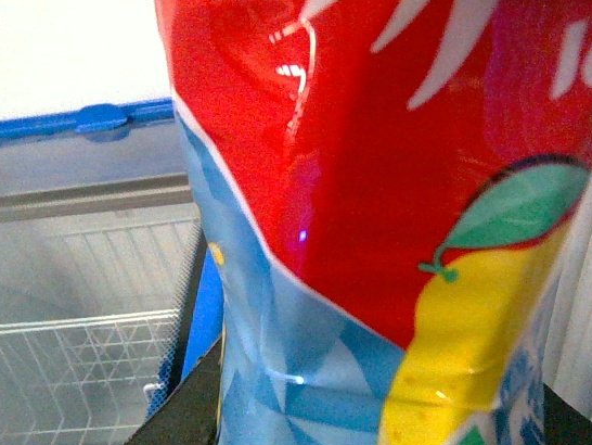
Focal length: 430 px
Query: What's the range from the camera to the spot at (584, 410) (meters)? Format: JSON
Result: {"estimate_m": 0.525}
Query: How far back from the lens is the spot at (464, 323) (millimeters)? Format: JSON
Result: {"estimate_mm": 60}
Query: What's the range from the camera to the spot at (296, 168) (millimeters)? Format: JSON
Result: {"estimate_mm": 56}
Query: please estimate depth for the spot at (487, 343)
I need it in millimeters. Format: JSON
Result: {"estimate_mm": 60}
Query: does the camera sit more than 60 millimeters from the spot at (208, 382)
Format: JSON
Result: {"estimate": true}
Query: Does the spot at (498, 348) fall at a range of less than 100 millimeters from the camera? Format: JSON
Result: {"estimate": true}
